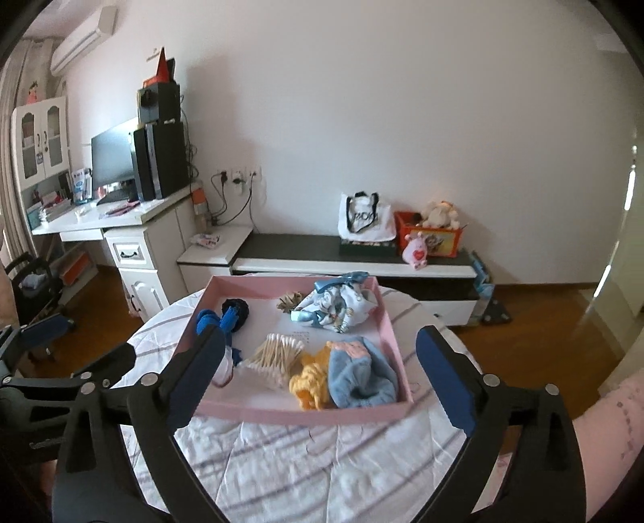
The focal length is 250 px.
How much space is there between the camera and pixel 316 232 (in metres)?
1.381

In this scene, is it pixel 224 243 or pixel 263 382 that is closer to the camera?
pixel 263 382

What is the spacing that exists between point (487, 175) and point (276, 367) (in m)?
1.459

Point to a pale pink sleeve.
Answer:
(604,439)

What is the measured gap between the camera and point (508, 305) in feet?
4.570

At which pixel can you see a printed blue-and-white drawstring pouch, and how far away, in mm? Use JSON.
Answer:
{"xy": [338, 308], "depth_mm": 353}

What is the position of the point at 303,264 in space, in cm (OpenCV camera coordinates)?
(-7.1, 2.2, 112.9)

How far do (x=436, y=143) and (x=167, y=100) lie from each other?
1.393 m

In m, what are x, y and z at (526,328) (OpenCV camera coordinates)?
(1.408, 0.467, 1.195)

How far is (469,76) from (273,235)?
144.3 centimetres

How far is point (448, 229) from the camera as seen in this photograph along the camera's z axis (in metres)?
1.104

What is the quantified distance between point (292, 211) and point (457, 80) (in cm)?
117.4

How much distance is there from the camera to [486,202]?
3.962 feet

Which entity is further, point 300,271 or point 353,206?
point 353,206

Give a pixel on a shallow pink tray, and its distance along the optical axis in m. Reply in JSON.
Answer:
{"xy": [306, 414], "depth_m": 0.213}

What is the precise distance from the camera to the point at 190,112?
1.059 m

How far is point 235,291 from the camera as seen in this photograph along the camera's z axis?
0.418m

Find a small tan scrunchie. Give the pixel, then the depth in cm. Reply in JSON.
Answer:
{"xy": [290, 301], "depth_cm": 37.9}

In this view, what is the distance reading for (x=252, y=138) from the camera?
1138mm

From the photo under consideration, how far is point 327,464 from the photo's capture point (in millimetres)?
190
